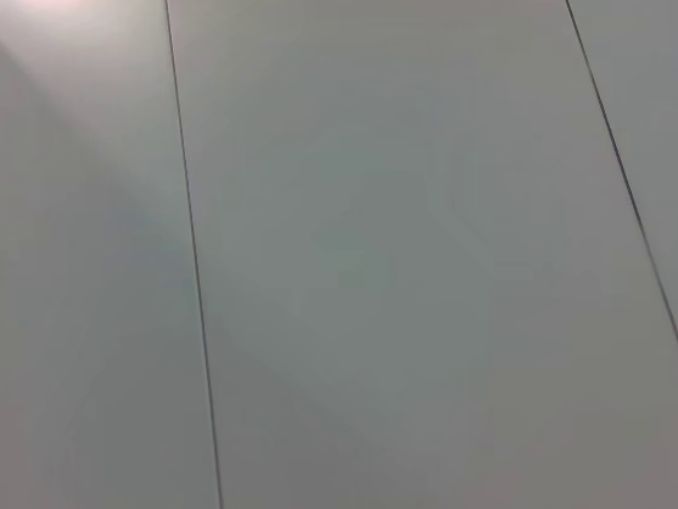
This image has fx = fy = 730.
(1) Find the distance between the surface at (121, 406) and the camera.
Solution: Maybe 68.4 cm.
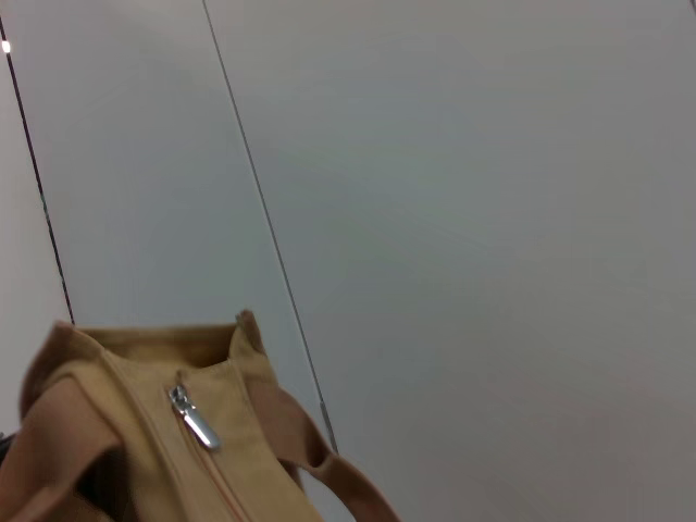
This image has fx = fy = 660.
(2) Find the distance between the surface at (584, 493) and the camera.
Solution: Maybe 44.1 cm.
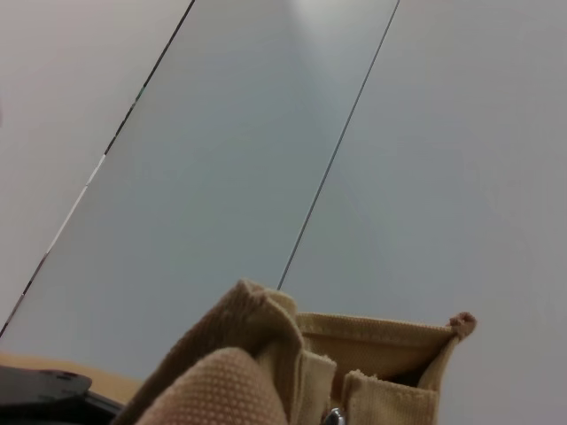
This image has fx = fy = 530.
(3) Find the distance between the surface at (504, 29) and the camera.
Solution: Maybe 59.6 cm.
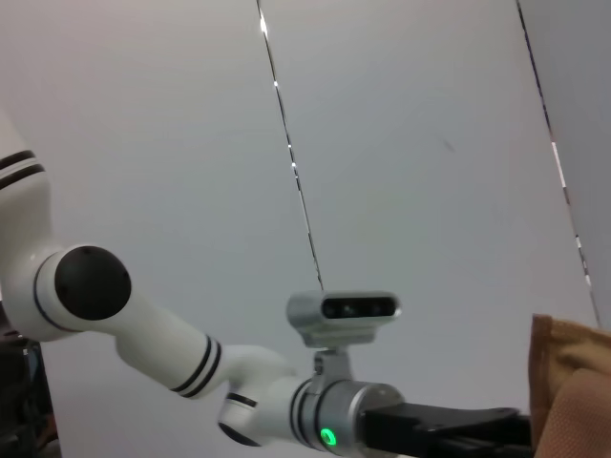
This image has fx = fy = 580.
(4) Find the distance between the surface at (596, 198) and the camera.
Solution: Maybe 75.4 cm.
